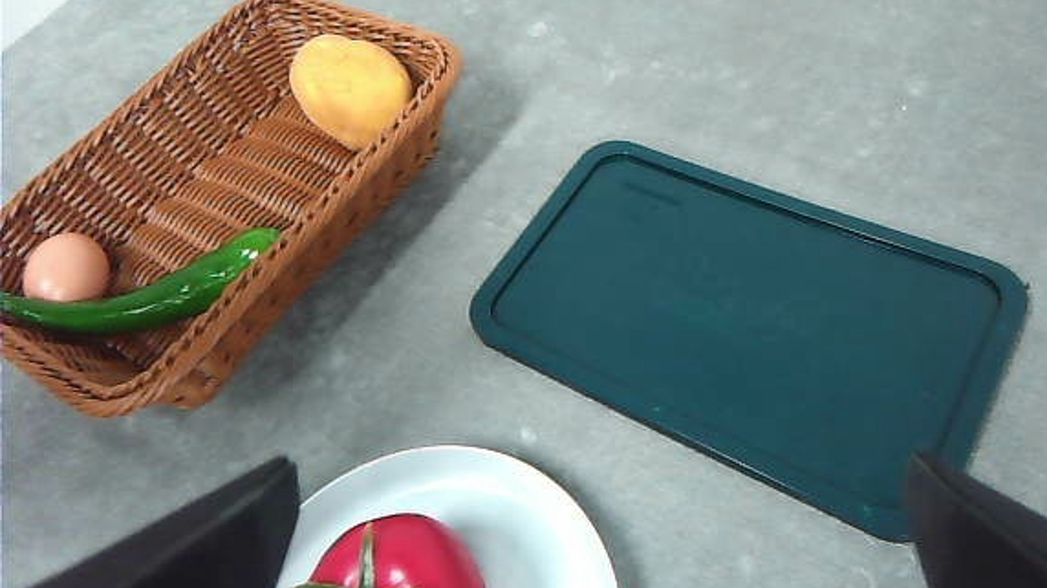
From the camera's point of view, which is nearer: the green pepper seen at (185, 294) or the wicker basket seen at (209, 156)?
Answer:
the green pepper
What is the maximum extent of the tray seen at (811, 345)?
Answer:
268 mm
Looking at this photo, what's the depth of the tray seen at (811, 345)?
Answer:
429 mm
